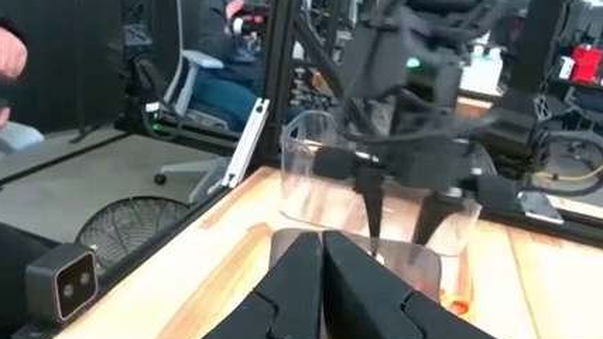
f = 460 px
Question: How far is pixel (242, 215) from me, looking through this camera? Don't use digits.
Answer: Fifty-seven centimetres

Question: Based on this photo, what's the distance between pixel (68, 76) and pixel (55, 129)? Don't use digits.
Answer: Thirty-five centimetres

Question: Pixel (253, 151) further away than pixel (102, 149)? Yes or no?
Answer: No

